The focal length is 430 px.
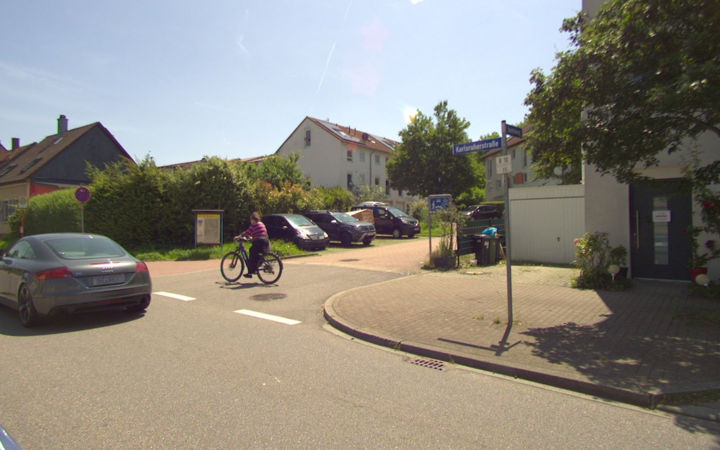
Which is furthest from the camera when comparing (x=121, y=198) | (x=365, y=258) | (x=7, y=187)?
(x=7, y=187)

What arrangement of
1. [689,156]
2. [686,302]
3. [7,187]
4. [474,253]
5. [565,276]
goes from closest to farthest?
1. [686,302]
2. [689,156]
3. [565,276]
4. [474,253]
5. [7,187]

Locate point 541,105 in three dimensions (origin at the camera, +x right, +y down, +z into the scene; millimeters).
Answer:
(2999, -1936, 7341)

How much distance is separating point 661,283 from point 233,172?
1593 cm

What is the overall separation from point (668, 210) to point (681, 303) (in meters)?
2.93

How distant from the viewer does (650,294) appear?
26.4ft

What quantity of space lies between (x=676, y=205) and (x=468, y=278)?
4.41 meters

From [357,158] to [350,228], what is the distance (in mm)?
31597

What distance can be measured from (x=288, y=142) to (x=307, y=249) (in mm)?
37572

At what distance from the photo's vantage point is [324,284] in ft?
32.9

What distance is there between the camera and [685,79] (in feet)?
17.2

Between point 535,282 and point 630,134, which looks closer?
point 630,134

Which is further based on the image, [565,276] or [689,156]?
[565,276]

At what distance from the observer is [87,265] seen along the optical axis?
219 inches

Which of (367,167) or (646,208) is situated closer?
(646,208)

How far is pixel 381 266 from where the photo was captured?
12951mm

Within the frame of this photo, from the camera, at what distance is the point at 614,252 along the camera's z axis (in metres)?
9.67

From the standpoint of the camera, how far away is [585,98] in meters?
6.99

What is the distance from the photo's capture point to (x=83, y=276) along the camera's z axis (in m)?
5.54

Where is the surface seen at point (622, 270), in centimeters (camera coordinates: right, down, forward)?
(509, 85, 879)

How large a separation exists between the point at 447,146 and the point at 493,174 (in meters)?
12.2

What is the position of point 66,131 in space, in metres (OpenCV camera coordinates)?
(-25.43, -7.87, 35.75)

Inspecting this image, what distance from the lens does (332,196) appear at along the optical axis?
25918 mm
